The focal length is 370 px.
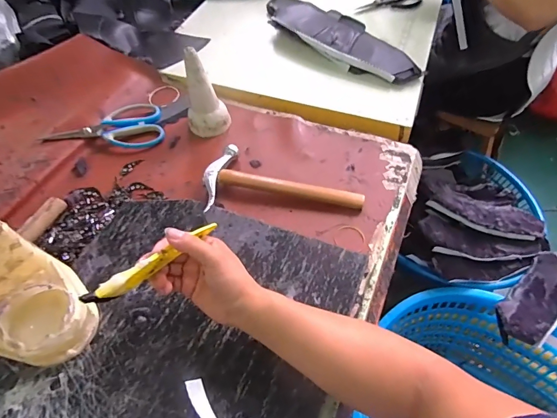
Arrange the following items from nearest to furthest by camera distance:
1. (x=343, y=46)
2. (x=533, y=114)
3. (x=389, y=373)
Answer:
(x=389, y=373), (x=343, y=46), (x=533, y=114)

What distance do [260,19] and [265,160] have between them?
0.409 meters

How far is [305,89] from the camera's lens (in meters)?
0.696

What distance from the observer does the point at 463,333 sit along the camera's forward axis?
0.888 metres

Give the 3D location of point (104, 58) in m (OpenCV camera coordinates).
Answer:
(-0.331, -0.291, 0.758)

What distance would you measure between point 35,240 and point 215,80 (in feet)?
1.304

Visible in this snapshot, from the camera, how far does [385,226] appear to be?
52.1cm

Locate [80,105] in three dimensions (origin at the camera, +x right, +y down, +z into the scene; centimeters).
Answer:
(-34.6, -18.4, 70.3)

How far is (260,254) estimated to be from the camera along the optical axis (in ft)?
1.632

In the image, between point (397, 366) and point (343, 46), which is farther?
point (343, 46)

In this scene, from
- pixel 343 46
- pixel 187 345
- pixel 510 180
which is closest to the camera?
pixel 187 345

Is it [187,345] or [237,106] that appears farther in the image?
[237,106]

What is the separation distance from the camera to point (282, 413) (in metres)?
0.386

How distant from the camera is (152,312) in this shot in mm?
466

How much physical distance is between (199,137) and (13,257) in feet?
1.072

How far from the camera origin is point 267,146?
63.4 centimetres

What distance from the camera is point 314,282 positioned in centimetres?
46.7

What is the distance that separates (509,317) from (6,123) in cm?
97.9

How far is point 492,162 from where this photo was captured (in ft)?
3.485

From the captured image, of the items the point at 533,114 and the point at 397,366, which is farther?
the point at 533,114

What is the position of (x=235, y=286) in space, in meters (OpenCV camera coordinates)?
(-0.041, 0.079, 0.388)

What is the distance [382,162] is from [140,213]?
0.377 m

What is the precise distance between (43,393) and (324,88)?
599 millimetres
